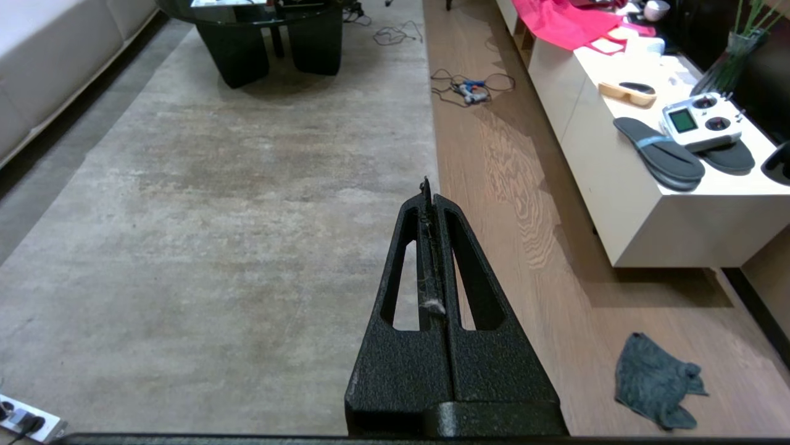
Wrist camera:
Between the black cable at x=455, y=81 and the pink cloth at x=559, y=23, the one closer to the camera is the pink cloth.
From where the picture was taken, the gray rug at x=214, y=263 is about 1.257 meters away.
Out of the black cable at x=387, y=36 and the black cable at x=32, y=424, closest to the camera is the black cable at x=32, y=424.
